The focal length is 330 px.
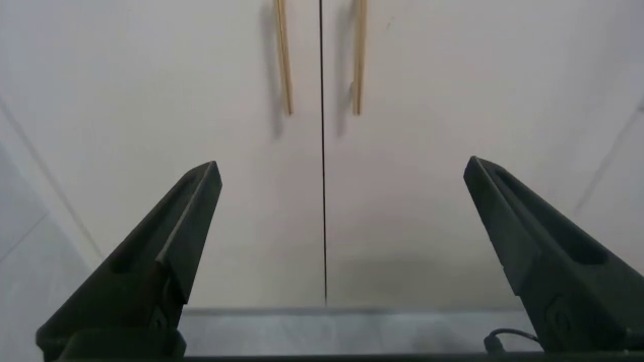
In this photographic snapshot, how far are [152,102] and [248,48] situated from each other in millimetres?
138

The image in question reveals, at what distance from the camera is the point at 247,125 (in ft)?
1.363

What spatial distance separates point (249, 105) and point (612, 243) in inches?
26.12

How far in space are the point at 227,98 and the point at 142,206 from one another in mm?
242

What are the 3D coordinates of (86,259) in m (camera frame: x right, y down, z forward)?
(-0.425, 0.142, 0.582)

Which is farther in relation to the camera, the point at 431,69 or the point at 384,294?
the point at 384,294

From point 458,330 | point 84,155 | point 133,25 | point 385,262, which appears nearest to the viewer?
point 133,25

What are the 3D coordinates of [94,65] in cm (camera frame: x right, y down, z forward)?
(-25.5, -12.9, 36.4)

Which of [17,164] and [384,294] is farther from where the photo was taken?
[384,294]

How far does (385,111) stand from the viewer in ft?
1.332

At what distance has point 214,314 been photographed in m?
0.823

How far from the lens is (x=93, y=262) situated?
596 millimetres

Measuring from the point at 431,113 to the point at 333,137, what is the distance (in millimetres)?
125

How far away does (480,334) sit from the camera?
0.766 metres

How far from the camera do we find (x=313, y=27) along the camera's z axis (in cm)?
34.3

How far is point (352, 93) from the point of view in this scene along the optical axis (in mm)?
388

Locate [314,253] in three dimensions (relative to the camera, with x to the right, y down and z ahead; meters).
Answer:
(-0.014, 0.129, 0.582)

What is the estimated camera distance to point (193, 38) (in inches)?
13.69

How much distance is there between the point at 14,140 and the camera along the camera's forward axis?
423 millimetres

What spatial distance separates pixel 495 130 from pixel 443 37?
0.492 ft

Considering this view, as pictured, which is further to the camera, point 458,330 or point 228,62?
point 458,330

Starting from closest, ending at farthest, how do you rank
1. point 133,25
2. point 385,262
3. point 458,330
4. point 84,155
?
point 133,25, point 84,155, point 385,262, point 458,330

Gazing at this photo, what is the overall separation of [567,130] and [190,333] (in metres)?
0.862
